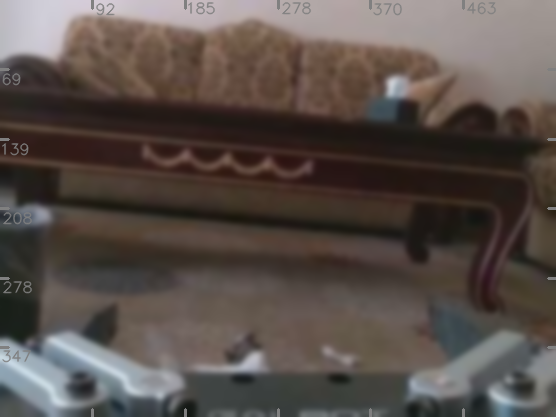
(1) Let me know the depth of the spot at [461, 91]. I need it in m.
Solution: 3.85 meters
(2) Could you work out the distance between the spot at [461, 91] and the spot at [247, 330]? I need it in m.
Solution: 2.76 meters
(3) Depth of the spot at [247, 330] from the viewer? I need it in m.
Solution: 1.53 meters
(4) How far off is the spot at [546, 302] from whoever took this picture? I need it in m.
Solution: 2.12 meters
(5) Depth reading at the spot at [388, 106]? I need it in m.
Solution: 2.06 meters
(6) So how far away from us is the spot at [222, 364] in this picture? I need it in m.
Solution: 1.21 meters
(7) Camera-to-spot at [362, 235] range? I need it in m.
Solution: 3.05 meters
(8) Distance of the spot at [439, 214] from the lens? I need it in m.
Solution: 2.92 meters
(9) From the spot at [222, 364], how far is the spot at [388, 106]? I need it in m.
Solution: 1.13 meters
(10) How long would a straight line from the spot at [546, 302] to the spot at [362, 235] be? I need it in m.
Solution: 1.05 meters
